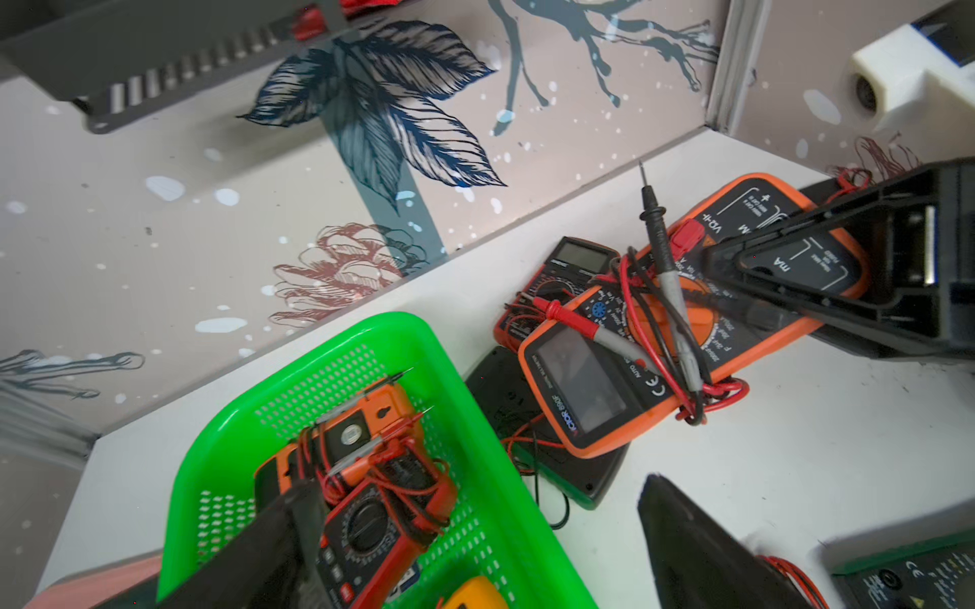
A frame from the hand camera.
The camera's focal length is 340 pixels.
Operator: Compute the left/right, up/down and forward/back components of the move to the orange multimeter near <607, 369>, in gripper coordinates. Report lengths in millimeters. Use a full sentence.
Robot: The hand-frame displacement from the fingertips to the orange multimeter near <607, 369> is 74 mm to the right, 38 mm down and 99 mm forward.
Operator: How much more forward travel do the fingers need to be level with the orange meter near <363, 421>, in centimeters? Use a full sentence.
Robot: Projected onto the approach axis, the distance from the fingertips to the orange meter near <363, 421> comes to 21.0 cm.
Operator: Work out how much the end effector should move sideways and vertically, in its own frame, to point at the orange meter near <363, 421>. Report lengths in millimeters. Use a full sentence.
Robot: The sideways and vertical offset from the gripper's axis to the orange meter near <363, 421> is 126 mm to the left and 190 mm down.
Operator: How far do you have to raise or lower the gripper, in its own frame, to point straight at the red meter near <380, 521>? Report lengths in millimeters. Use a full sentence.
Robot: The TCP, moving up or down in the end effector's frame to center on the red meter near <380, 521>, needs to go 199 mm down.
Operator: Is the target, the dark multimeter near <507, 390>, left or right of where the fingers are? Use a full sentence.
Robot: Measured against the claw, the dark multimeter near <507, 390> lies right.
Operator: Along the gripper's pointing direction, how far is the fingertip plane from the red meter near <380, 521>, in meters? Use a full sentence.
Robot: The approach-axis offset between the TCP and the red meter near <380, 521> is 0.115 m.
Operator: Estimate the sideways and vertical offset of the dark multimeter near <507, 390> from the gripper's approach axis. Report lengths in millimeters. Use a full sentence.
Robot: The sideways and vertical offset from the gripper's axis to the dark multimeter near <507, 390> is 27 mm to the right and 157 mm down.
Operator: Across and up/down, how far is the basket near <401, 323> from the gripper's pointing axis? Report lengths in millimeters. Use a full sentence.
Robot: To line the gripper up with the basket near <401, 323> in its own frame, it should move 86 mm to the left and 102 mm down.
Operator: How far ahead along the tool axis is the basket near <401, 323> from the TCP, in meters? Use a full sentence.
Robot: Moving straight along its axis, the tool tip reaches the level of the basket near <401, 323> after 0.257 m.
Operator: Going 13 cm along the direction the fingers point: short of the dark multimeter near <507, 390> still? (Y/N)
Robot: Y
